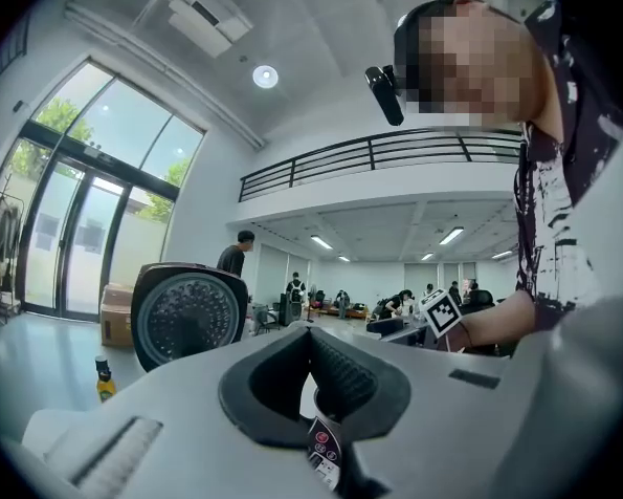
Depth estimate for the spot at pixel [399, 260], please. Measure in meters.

5.61 m

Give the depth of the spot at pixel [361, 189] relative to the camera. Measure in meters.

2.15 m

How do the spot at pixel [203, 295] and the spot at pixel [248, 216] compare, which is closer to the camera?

the spot at pixel [203, 295]

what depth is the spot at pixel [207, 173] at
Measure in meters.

2.94 m

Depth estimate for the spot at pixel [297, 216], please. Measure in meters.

3.40 m

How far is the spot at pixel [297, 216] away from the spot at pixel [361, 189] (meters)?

1.62 m

